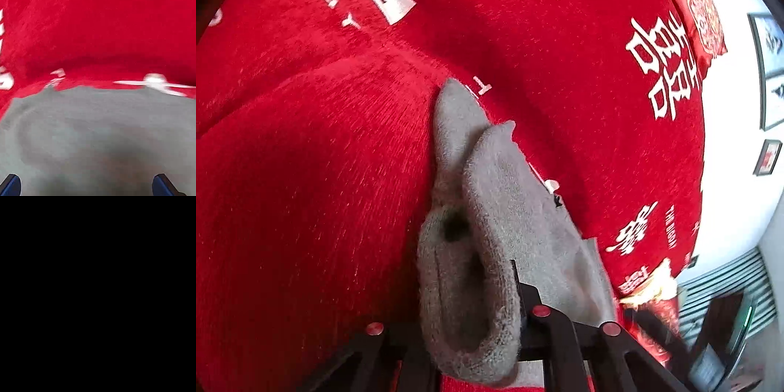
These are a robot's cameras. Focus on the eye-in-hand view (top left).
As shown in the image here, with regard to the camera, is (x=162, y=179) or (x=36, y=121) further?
(x=36, y=121)

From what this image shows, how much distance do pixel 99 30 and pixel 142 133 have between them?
0.750 feet

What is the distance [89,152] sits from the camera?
0.671 feet

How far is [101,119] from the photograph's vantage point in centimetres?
25.7

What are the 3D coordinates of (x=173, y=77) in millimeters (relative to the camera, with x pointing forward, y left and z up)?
(356, -178, 54)

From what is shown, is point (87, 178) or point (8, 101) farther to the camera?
point (8, 101)

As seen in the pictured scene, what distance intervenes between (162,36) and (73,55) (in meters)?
0.20

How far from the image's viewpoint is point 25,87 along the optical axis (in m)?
0.47

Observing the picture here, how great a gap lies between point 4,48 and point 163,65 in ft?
1.44

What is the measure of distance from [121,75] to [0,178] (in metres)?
0.33

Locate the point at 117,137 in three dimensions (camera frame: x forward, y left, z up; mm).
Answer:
(221, -28, -55)

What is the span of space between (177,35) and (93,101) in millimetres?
221

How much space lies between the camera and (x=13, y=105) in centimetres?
31.2

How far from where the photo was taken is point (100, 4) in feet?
1.01

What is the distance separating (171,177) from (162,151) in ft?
0.13

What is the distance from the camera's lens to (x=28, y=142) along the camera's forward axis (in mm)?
228

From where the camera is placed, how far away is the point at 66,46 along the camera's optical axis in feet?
1.19

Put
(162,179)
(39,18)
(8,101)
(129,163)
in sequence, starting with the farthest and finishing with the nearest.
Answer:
(8,101)
(39,18)
(129,163)
(162,179)

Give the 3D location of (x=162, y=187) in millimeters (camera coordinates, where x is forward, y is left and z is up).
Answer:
(85, -42, -54)

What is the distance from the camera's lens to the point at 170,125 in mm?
229

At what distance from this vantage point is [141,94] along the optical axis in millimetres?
309

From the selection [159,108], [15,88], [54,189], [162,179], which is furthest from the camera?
[15,88]

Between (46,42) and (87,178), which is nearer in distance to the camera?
(87,178)
